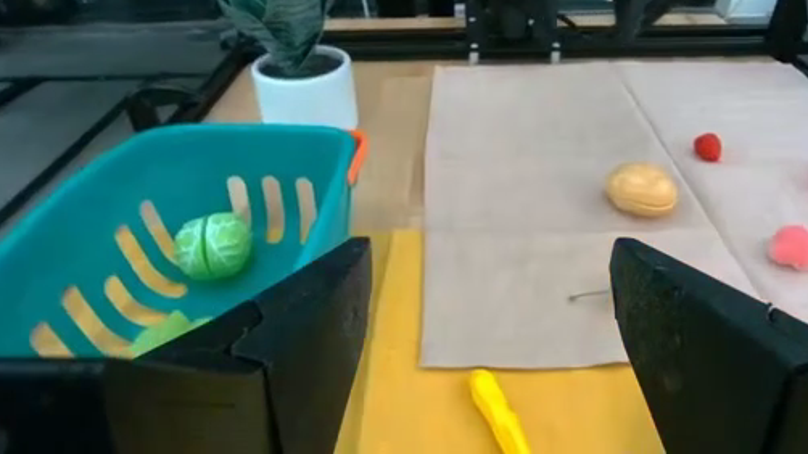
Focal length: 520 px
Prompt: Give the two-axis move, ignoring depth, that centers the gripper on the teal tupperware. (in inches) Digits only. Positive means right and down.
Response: -8.8, +4.3

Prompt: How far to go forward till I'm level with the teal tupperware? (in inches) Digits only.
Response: 5.9

